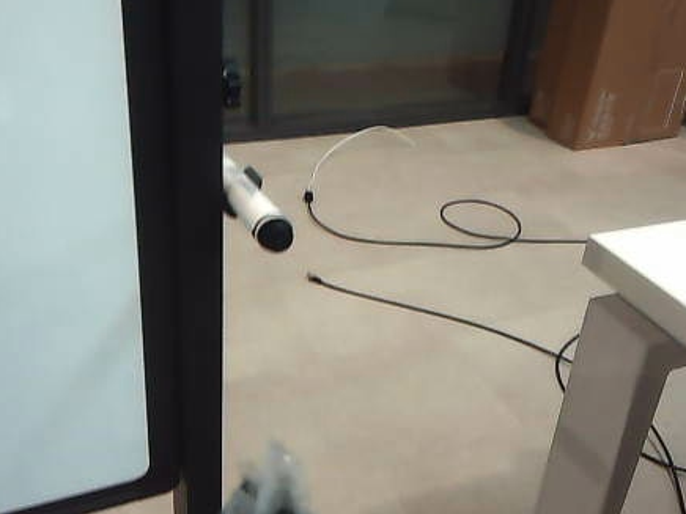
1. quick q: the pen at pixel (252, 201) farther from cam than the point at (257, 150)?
No.
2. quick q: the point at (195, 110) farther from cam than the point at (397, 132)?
No.
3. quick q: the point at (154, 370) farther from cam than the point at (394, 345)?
No.
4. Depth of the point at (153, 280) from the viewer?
332 mm, roughly.
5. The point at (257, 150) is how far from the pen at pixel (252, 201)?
Just about 2219 mm.
